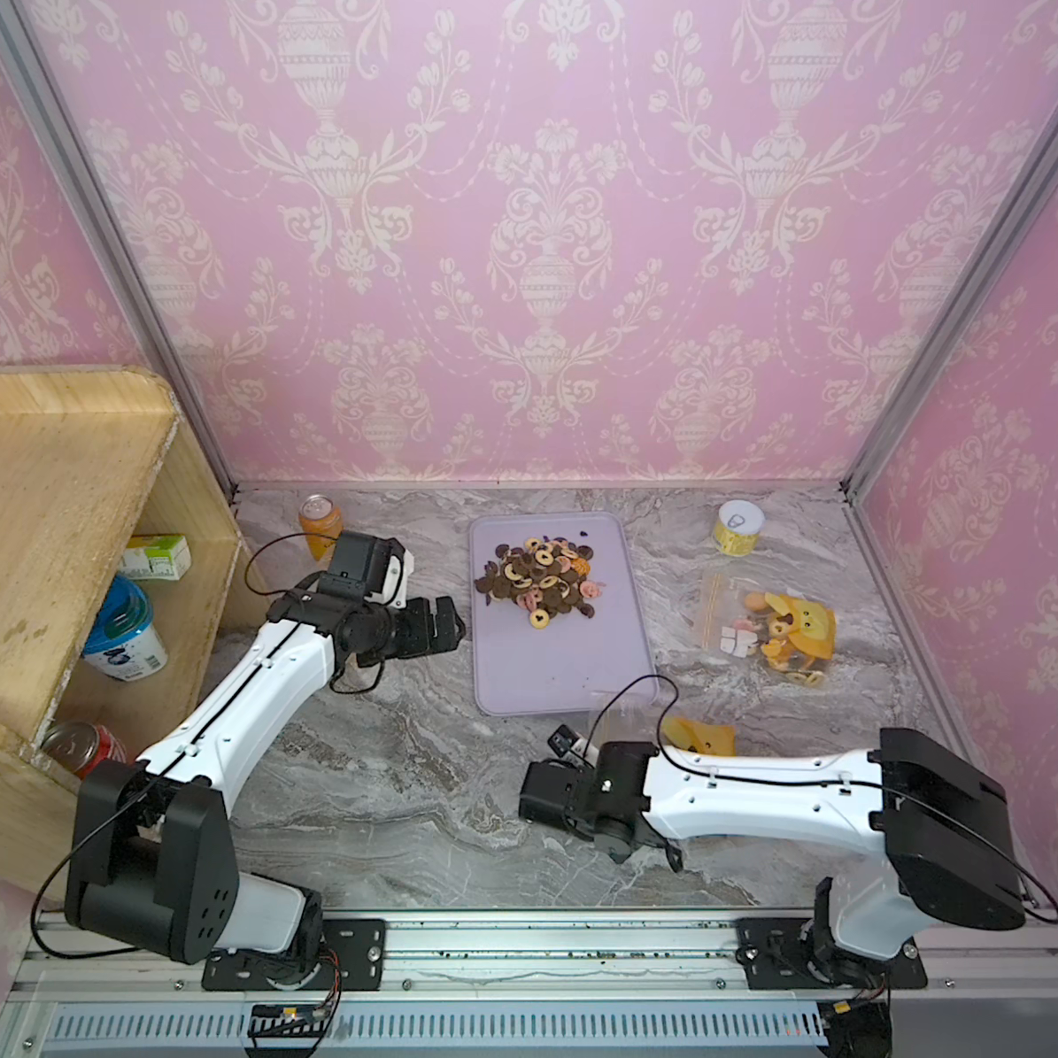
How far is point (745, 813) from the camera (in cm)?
50.0
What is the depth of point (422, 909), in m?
0.79
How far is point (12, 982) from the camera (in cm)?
74.7
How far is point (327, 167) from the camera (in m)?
0.84
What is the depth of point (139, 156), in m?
0.83
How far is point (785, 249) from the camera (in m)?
0.92
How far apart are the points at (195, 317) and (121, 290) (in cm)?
10.2
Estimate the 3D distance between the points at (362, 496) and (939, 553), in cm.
97.6
